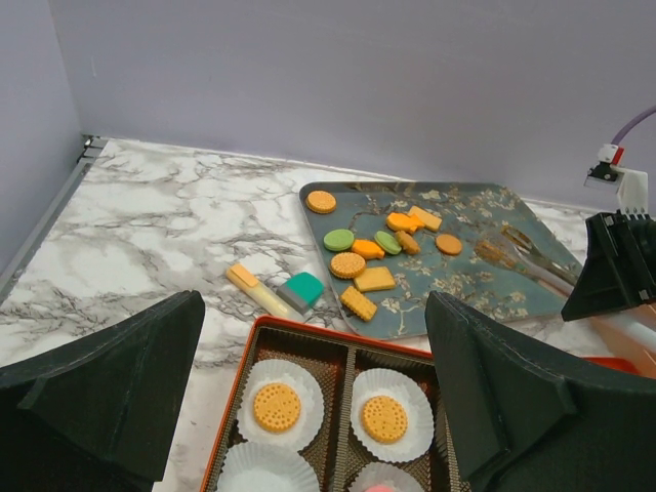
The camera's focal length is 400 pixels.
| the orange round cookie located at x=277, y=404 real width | 0.047 metres |
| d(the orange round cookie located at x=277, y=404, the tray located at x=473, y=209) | 0.521 metres |
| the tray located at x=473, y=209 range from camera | 0.743 metres |
